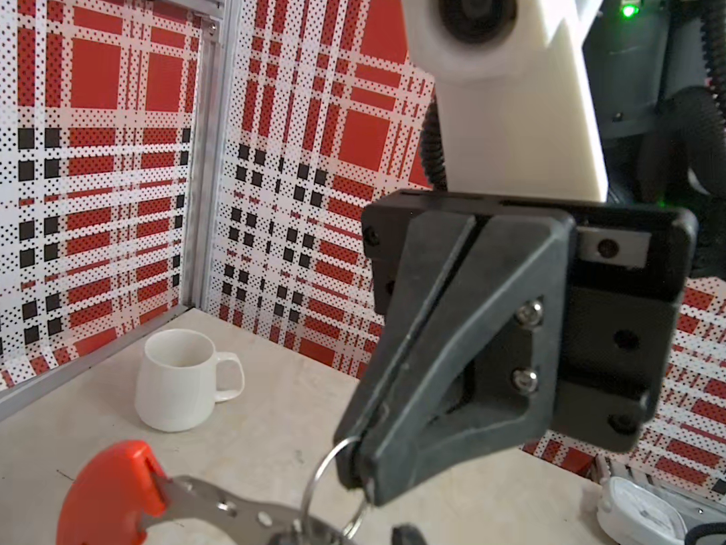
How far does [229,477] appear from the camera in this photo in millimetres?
487

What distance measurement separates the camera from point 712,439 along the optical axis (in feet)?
2.152

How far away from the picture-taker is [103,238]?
62.4cm

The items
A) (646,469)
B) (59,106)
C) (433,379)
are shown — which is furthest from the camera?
(646,469)

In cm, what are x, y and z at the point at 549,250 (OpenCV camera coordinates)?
(5.0, -0.5, 12.4)

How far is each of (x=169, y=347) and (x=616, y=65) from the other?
1.702ft

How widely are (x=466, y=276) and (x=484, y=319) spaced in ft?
0.045

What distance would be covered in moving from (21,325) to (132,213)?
0.663 ft

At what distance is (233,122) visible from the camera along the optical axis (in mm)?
737

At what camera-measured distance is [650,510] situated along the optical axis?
56.2cm

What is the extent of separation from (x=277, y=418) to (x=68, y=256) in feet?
1.118

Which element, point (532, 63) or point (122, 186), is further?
point (122, 186)

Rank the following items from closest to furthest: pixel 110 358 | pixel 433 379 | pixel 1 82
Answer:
1. pixel 433 379
2. pixel 1 82
3. pixel 110 358

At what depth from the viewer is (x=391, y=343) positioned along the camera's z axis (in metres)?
0.114

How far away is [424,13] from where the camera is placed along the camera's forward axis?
116mm

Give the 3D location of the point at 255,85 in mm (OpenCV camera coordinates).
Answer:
(-168, -270, 710)

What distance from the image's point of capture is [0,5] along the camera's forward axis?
1.365 feet

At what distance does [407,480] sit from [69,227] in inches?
24.17

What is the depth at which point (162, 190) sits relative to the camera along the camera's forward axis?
2.305 ft

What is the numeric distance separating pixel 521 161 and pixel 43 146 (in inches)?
21.83

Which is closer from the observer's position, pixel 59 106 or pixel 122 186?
pixel 59 106

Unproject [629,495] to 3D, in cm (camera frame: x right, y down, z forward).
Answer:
(33.5, 26.5, 57.2)
